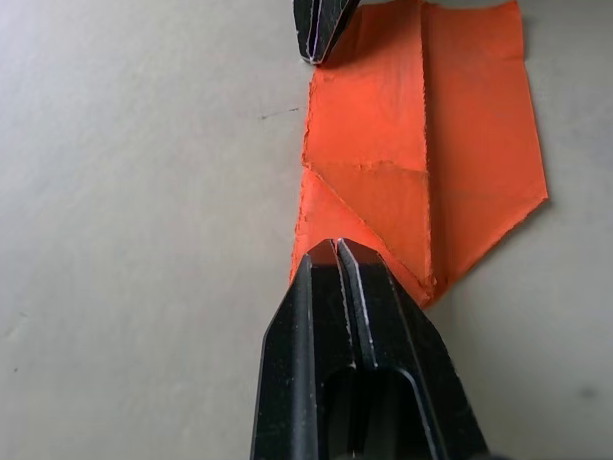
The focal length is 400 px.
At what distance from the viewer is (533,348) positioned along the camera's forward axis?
0.097 meters

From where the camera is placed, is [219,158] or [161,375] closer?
[161,375]

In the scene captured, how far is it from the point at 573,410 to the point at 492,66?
4.22 inches

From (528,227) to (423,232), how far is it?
31 mm

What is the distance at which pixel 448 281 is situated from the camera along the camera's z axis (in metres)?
0.104

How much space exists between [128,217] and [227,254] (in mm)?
36

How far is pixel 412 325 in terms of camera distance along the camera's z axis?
0.214 ft

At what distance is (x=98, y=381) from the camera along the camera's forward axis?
0.103 m

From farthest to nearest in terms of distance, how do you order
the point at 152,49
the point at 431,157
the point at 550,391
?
the point at 152,49, the point at 431,157, the point at 550,391

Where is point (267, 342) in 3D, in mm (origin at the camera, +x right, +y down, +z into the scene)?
(-6, 18, 64)

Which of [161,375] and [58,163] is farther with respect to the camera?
[58,163]

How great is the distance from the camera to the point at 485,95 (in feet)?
0.422

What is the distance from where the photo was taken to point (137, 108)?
14.2cm

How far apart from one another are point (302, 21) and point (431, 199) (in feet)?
0.247

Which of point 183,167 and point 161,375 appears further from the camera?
point 183,167

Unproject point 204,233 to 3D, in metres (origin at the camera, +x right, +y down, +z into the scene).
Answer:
(-0.031, 0.001, 0.119)

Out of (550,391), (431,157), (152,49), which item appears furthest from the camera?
(152,49)

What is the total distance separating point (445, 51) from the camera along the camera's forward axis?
137 millimetres

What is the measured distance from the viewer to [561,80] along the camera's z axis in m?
0.130

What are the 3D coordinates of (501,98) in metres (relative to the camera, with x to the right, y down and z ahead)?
(0.064, -0.043, 0.128)

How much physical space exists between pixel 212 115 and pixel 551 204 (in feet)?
0.365

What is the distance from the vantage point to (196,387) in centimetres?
10.0

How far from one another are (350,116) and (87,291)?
97 mm
